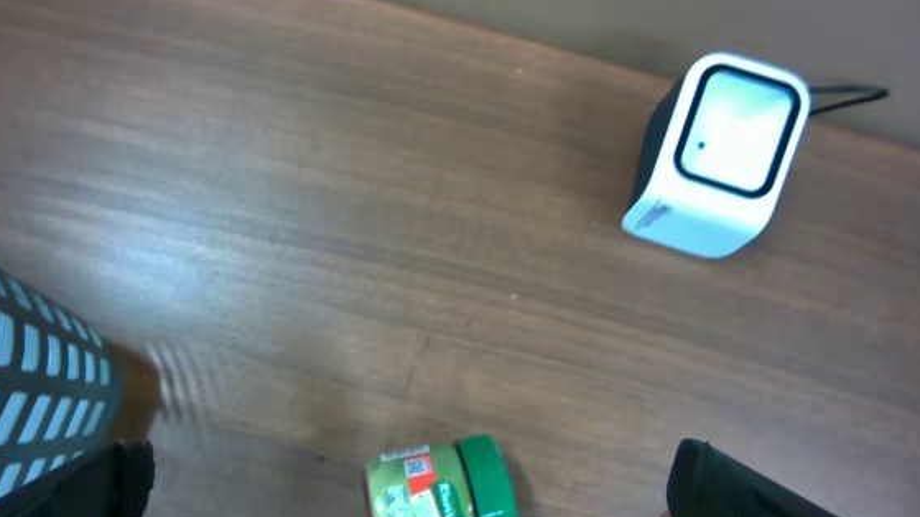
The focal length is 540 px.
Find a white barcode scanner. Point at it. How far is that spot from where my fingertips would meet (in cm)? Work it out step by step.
Where the fingertips would meet: pixel (398, 469), depth ~ 9.5 cm
White barcode scanner: pixel (729, 116), depth ~ 37.1 cm
Forward = object depth - fingertip depth = 37.1 - 9.5 = 27.6 cm
Right of the fingertips ~ 22.9 cm
Down from the fingertips ~ -14.9 cm
Distance = sqrt(forward**2 + right**2 + down**2) = sqrt(27.6**2 + 22.9**2 + (-14.9)**2) = 38.8 cm
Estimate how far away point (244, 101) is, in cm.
44.6
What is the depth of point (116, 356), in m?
0.386
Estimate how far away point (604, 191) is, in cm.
43.9
